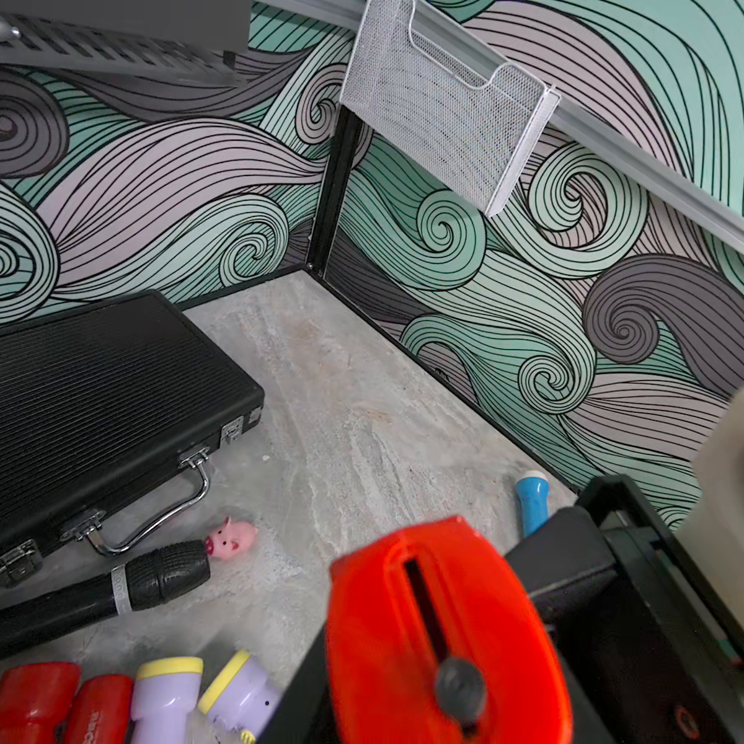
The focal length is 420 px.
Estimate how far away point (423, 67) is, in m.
0.531
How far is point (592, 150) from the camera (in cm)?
54.8
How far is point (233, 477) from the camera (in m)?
0.476
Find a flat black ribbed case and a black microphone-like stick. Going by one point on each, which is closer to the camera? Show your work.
Flat black ribbed case: pixel (26, 438), depth ≈ 35.9 cm
Black microphone-like stick: pixel (26, 619), depth ≈ 31.3 cm
Depths: 31.3 < 35.9
Closer: black microphone-like stick
